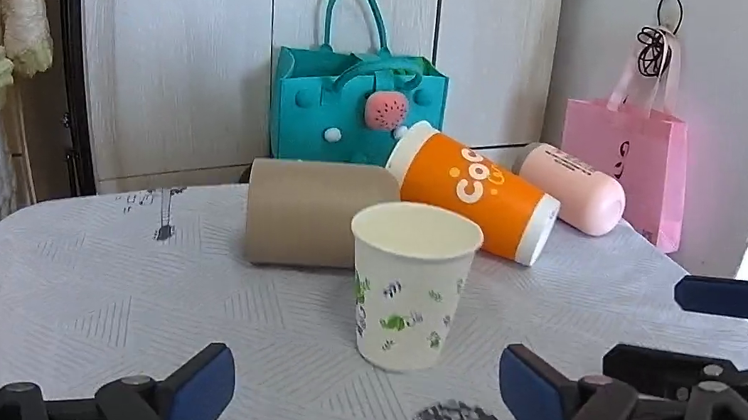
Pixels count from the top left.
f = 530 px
Planning a pinch grasp on the paper cup located at 412,249: how wide is it?
A: 0.059 metres
B: 0.123 metres
-> A
Estimate the camera's range to the pink bottle located at 589,195.
A: 1.591 metres
B: 0.854 metres
C: 0.246 metres
D: 0.459 metres
-> D
Which of the orange cup located at 435,169 or the teal bag located at 321,89 is the shorter distance from the camera?
A: the teal bag
B: the orange cup
-> B
